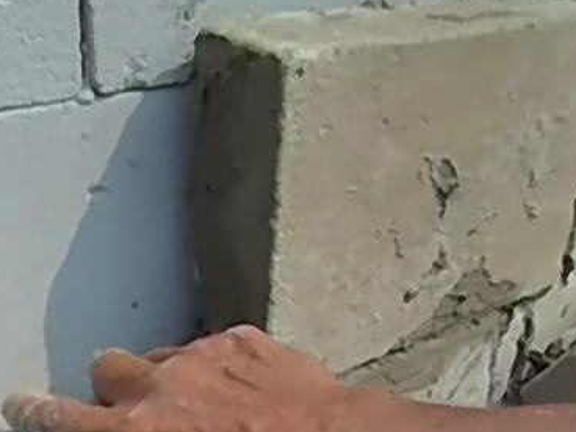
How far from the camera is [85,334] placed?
50.3cm

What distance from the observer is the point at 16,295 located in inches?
18.47

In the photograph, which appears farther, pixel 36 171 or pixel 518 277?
pixel 518 277

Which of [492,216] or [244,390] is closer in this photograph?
[244,390]

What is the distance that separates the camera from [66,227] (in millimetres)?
476

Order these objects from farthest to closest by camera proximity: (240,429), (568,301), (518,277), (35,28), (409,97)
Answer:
(568,301), (518,277), (409,97), (35,28), (240,429)

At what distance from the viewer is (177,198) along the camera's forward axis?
50.8 cm

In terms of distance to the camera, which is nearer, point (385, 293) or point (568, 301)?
point (385, 293)

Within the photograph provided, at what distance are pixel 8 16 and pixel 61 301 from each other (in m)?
0.156

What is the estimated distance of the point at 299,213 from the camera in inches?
17.78

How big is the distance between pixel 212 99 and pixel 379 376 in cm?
20.9

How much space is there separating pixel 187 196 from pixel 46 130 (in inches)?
3.55

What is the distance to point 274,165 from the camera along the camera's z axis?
0.430 meters

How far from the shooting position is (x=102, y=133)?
0.469 metres

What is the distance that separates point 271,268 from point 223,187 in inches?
2.06

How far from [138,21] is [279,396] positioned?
0.212 meters

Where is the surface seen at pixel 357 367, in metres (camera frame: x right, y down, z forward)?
(0.043, 0.092, 0.536)

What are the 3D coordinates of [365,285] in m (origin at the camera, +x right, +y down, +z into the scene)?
(0.045, 0.040, 0.510)

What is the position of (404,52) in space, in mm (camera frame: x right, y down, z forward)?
(60, -84, 460)

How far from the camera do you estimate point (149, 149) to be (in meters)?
0.491

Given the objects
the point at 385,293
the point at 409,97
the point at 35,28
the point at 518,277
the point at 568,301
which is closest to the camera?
the point at 35,28

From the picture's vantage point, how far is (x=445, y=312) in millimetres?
575

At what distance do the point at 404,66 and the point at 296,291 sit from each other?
0.131 metres
